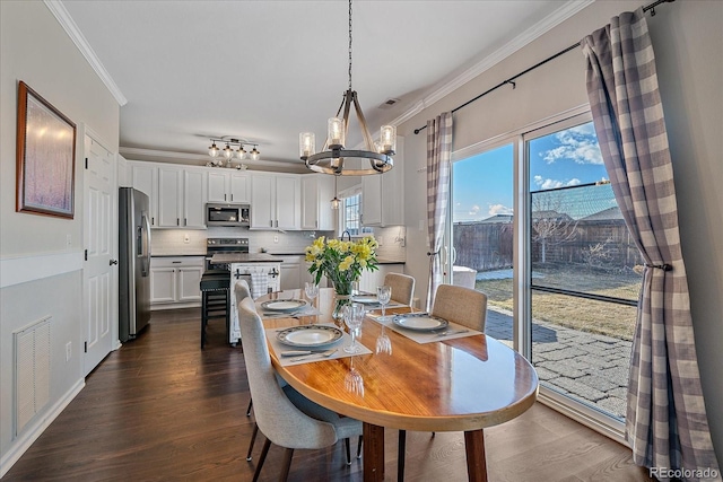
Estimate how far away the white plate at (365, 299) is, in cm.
238.5
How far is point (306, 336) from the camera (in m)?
1.560
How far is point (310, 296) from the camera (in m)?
2.219
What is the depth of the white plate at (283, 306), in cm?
214.3
